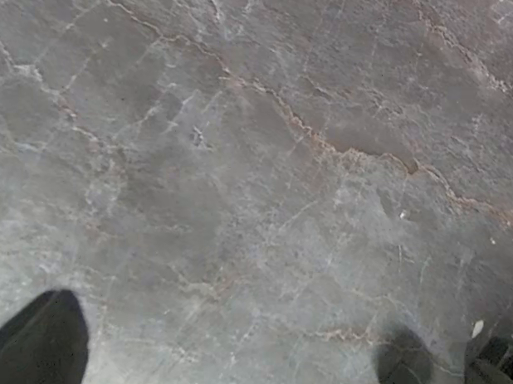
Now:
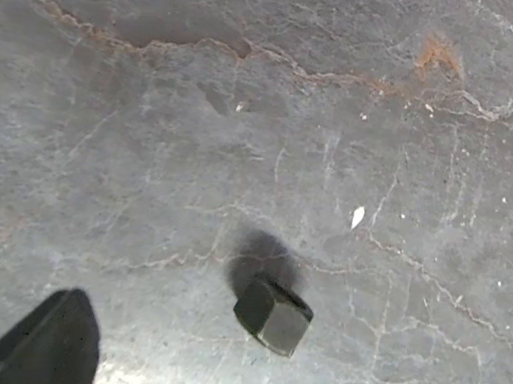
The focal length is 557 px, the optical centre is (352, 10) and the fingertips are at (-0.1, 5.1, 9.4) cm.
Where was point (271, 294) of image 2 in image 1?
[418, 382]
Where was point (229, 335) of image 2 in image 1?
out of view
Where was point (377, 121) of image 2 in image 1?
[502, 247]
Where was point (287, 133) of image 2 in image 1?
[434, 244]
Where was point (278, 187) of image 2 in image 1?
[421, 289]
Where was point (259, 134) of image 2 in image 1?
[414, 240]
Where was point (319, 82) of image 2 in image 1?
[463, 205]
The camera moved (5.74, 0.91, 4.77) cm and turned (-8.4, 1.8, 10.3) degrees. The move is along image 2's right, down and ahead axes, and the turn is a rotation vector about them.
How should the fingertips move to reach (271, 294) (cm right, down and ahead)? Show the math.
Same point in image 1: (418, 382)
Lens distortion: small
Without the rotation = (418, 382) rotated by (8.4, -1.8, -10.3) degrees = (449, 258)
Shift in x = 449 - 271 = 178 px
Pixels from centre = 449 - 352 = 97 px
Depth = (focal length * move right - pixels from centre * move ahead) / shift = (557 * 5.74 - 97 * 4.77) / 178 = (3197.18 - 462.69) / 178 = 2734.49 / 178 = 15.4 cm
Right of the camera ~ -2.2 cm
Down from the camera ~ 7.4 cm
Offset = (right, down, depth) - fingertips = (-2.2, 7.4, 15.4) - (-0.1, 5.1, 9.4) = (-2.1, 2.3, 6.0) cm
Would the fingertips close on that exact spot? no
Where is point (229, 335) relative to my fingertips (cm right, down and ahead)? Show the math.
Same point in image 1: out of view, so can't triangulate
Depth by eye ~ 16.9 cm
Right of the camera ~ -3.7 cm
Down from the camera ~ 9.2 cm
Offset = (right, down, depth) - fingertips = (-3.7, 9.2, 16.9) - (-0.1, 5.1, 9.4) = (-3.6, 4.1, 7.5) cm
Would the fingertips close on that exact spot? no
